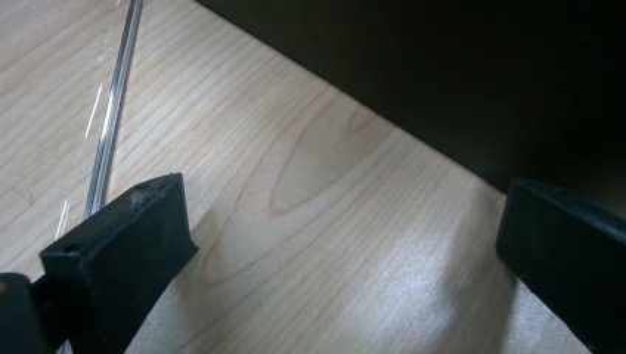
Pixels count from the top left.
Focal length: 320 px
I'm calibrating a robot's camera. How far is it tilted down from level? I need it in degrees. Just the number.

65

